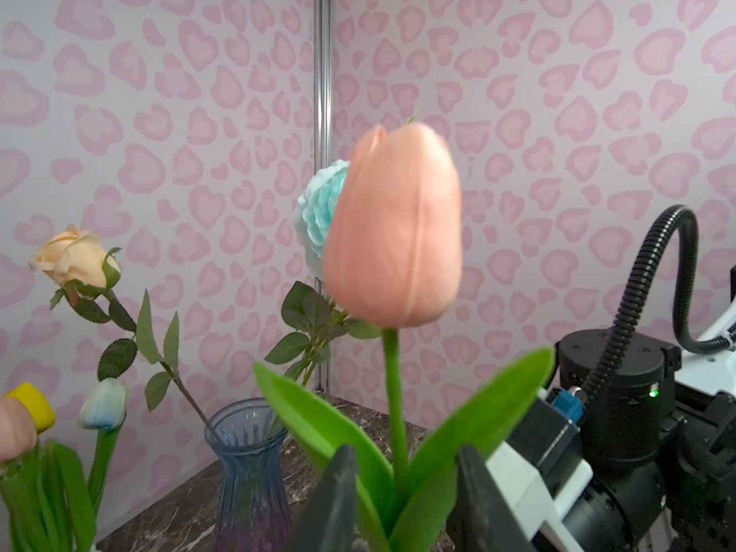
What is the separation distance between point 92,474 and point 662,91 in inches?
34.95

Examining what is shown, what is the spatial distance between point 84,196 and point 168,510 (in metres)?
0.474

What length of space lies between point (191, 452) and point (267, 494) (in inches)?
14.06

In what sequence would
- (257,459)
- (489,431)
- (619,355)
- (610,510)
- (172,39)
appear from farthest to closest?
(172,39) → (257,459) → (610,510) → (619,355) → (489,431)

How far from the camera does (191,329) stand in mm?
729

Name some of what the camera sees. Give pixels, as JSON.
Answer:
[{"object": "salmon-pink tulip", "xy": [394, 228]}]

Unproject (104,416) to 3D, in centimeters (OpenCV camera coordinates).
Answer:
(-23.1, 11.6, 36.1)

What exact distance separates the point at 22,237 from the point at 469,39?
789 mm

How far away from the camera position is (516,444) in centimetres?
15.3

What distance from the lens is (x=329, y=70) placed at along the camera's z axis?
0.880 metres

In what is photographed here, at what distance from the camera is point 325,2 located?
85.3cm

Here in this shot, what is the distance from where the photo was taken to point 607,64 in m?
0.590

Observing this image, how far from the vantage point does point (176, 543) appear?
1.936 ft

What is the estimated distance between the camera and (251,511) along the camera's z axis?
0.469 meters

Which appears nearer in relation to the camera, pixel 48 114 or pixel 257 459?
pixel 257 459

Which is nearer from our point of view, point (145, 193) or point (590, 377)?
point (590, 377)

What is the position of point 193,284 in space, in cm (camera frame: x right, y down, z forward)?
(-31.7, 1.2, 71.9)

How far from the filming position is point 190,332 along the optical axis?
2.393ft
